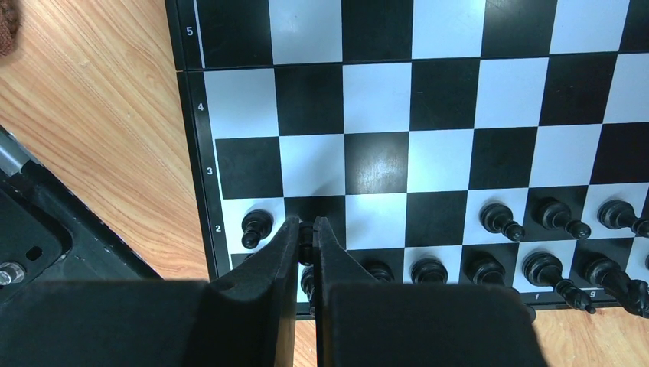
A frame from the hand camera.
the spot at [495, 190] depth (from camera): 168 mm
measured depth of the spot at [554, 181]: 167 mm
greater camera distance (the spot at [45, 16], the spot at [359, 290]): the spot at [45, 16]
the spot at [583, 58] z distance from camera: 149 mm
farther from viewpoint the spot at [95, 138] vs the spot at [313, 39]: the spot at [95, 138]
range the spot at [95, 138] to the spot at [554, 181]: 242 mm
